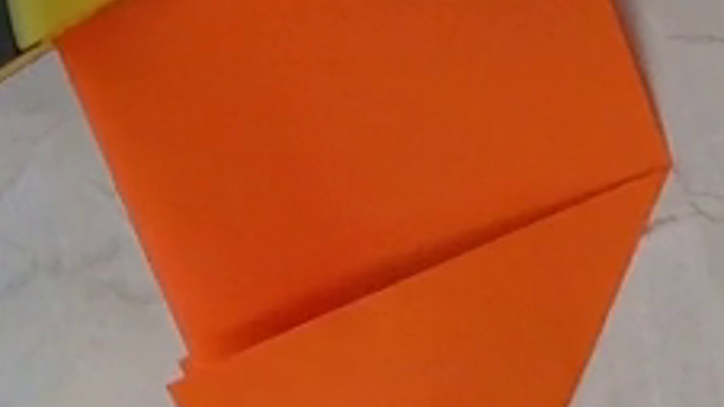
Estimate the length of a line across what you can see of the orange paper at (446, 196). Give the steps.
Real size ≈ 9.0 cm
Edge pixels: (171, 304), (651, 116)
Apparent size = √((651 − 171)² + (304 − 116)²) = 516 px
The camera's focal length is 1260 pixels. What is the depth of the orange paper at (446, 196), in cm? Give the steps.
Distance = focal length × real size / apparent size = 1260 × 9.0 / 516 = 22.0 cm
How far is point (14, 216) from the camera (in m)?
0.347
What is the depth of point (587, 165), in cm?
20.6
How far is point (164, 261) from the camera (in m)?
0.229
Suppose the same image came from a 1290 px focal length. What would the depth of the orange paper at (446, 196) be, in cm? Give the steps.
Distance = focal length × real size / apparent size = 1290 × 9.0 / 516 = 22.5 cm
